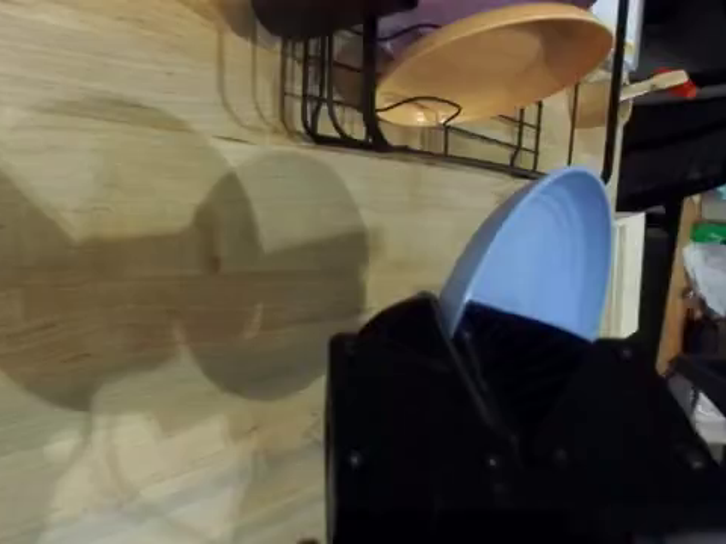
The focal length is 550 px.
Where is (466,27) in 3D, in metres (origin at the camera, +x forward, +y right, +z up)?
(0.345, 0.063, 0.149)

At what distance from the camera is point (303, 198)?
421 millimetres

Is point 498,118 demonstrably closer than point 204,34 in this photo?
No

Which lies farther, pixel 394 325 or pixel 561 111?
pixel 561 111

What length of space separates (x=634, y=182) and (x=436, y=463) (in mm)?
1777

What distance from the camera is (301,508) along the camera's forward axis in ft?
1.488

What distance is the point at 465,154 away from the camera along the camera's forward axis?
1.907 ft

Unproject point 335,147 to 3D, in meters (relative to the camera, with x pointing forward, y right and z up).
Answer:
(0.441, -0.023, 0.100)

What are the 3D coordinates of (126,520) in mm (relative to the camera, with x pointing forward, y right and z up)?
(336, -150, -158)

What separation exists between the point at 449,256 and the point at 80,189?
375mm

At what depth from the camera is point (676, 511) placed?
123mm

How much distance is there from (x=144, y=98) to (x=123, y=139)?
2.9 cm

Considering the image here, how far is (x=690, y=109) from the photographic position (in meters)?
1.783

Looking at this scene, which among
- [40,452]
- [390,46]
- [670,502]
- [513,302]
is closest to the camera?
[670,502]

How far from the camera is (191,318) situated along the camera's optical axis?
1.174ft

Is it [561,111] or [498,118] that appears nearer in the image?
[498,118]

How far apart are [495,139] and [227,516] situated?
463 mm

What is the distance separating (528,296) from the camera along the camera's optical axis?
247 mm

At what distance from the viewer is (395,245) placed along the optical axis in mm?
510

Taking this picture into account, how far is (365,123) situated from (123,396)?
0.730 feet

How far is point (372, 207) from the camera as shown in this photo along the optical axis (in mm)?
482

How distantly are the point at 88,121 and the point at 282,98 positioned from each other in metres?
0.143

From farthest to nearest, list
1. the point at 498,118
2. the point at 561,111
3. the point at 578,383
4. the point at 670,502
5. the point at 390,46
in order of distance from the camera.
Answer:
1. the point at 561,111
2. the point at 498,118
3. the point at 390,46
4. the point at 578,383
5. the point at 670,502
